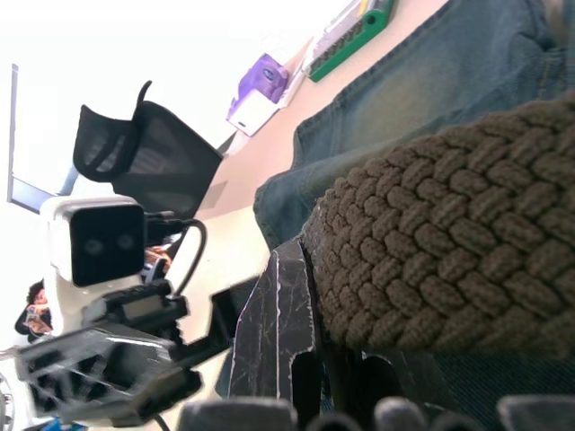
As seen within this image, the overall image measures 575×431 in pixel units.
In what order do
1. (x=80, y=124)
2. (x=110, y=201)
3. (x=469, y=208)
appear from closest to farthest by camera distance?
(x=469, y=208) < (x=110, y=201) < (x=80, y=124)

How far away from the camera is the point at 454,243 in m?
0.055

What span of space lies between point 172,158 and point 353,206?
1.028 meters

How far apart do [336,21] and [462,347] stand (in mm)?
564

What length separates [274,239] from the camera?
0.305 metres

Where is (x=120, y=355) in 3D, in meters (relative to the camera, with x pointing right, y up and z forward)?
(-0.065, -0.054, 0.137)

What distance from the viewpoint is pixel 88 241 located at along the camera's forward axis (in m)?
0.171

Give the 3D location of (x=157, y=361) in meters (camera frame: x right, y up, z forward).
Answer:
(-0.048, -0.054, 0.130)

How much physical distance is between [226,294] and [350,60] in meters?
0.375

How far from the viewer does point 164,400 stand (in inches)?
5.91

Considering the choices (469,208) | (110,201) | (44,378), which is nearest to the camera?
(469,208)

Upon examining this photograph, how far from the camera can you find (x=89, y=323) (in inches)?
6.59

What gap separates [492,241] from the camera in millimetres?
53

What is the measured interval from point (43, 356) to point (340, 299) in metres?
0.128

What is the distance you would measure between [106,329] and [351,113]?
0.312 metres

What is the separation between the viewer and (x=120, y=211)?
0.180 meters

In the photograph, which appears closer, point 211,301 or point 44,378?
point 44,378

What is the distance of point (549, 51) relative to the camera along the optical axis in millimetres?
184

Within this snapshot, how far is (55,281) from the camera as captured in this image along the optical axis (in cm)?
17.2

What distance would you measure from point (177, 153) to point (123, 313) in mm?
906

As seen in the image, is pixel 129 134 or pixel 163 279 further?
pixel 129 134

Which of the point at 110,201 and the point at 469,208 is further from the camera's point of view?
the point at 110,201

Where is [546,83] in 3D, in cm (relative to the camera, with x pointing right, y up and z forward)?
(12.9, 6.7, 17.4)
